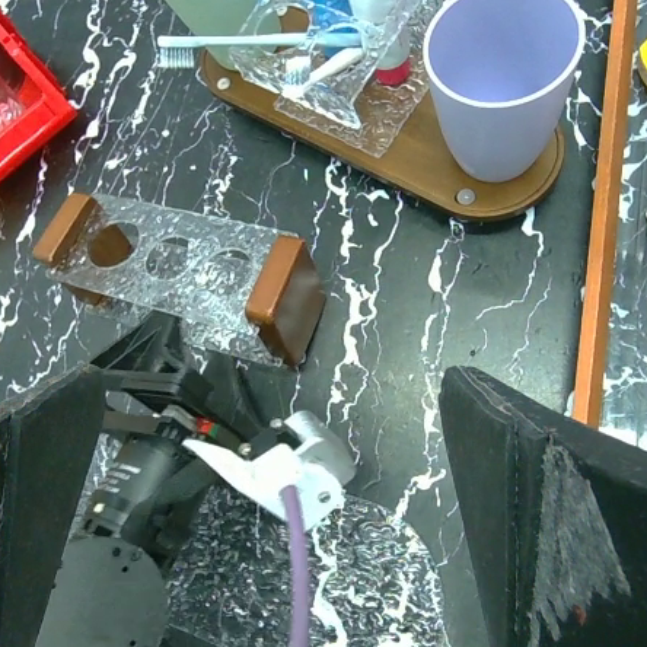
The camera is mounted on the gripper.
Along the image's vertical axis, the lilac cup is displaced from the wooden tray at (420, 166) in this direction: up.
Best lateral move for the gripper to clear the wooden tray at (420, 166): left.
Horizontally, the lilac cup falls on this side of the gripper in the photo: right
